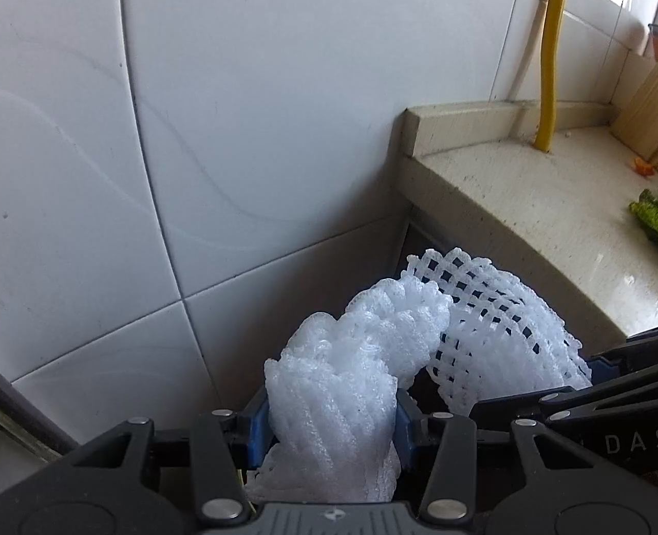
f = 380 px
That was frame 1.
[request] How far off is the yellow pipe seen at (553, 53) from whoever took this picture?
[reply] about 31 cm
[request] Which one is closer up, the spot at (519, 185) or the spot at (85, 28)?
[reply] the spot at (85, 28)
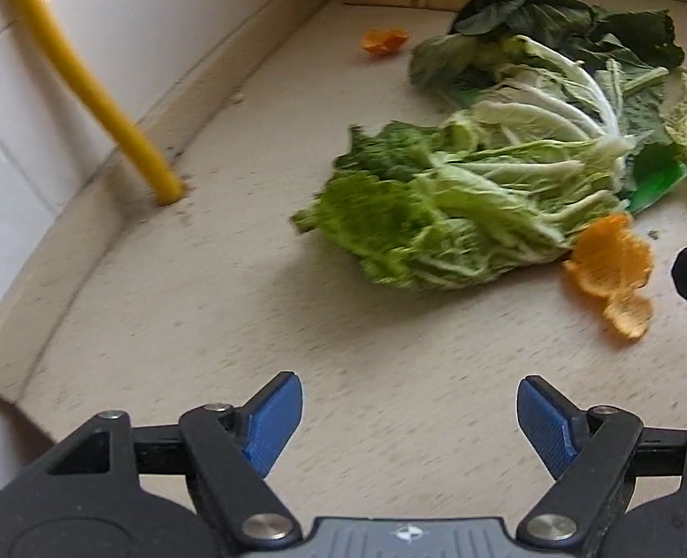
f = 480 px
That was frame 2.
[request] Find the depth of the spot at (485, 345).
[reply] about 21 cm
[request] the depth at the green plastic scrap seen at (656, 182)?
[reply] about 22 cm
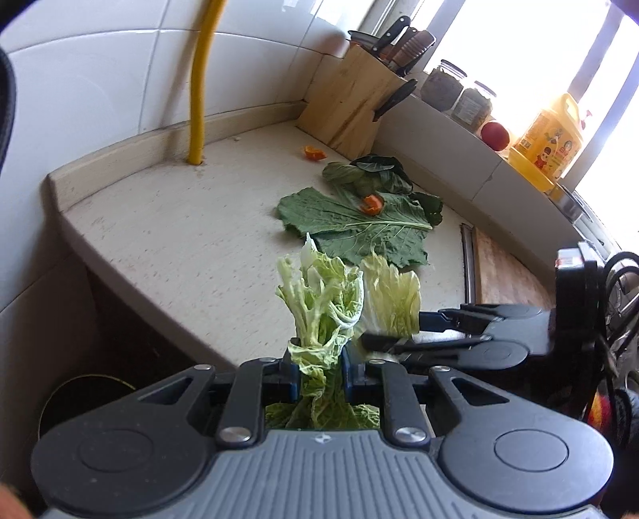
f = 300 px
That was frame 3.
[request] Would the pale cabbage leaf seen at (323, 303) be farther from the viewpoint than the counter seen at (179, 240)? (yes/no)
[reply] no
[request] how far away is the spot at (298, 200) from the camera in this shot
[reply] about 37 cm
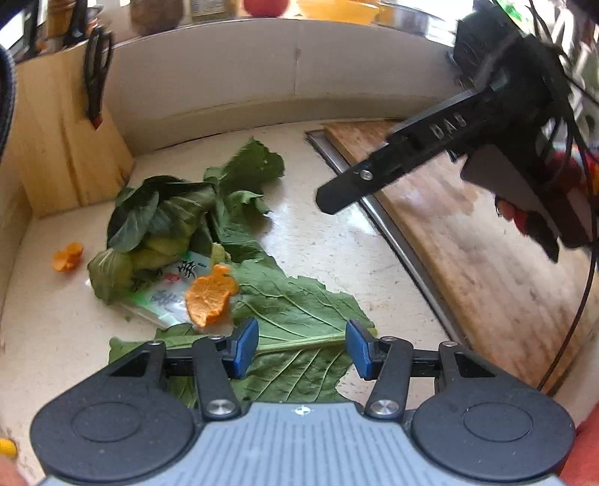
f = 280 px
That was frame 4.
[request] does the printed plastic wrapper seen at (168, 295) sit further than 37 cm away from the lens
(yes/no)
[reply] no
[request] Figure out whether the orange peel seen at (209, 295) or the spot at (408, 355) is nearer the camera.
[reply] the spot at (408, 355)
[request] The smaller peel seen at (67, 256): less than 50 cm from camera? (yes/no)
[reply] yes
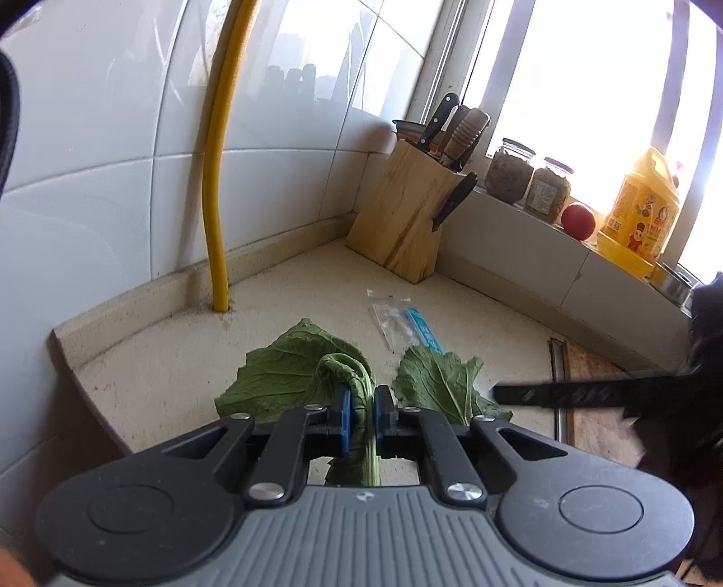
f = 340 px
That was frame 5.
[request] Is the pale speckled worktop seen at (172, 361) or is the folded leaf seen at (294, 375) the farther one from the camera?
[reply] the pale speckled worktop
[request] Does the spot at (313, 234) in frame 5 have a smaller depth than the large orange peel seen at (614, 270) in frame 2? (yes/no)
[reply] no
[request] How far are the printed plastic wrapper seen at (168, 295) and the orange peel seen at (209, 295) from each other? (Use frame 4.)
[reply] about 5 cm
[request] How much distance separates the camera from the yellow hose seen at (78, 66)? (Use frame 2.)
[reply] about 26 cm
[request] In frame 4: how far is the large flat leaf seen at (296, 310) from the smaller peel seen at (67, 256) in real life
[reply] about 24 cm
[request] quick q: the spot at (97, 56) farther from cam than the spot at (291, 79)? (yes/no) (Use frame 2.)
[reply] no
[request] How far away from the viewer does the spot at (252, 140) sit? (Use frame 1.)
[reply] about 23 cm
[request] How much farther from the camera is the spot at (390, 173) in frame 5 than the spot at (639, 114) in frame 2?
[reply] 27 cm
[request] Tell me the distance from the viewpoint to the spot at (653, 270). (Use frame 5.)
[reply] about 48 cm
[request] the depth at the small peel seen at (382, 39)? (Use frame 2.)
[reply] about 37 cm
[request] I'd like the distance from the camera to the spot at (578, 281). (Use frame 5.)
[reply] about 53 cm
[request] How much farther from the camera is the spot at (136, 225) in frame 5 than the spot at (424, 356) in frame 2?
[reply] 4 cm
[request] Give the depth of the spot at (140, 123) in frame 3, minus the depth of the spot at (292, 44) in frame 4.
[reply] -5 cm
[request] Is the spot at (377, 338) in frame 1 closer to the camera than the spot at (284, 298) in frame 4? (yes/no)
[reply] yes
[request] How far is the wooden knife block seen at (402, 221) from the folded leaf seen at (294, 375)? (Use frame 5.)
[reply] about 41 cm
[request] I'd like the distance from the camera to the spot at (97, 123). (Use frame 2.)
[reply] about 30 cm
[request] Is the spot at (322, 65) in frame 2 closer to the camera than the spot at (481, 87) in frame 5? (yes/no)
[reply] yes
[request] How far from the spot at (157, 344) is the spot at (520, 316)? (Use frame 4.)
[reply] about 27 cm
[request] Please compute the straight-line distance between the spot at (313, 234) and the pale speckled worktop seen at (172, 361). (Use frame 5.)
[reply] about 34 cm
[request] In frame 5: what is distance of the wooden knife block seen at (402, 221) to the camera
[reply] about 53 cm
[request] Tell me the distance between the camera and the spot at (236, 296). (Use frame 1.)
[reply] about 32 cm
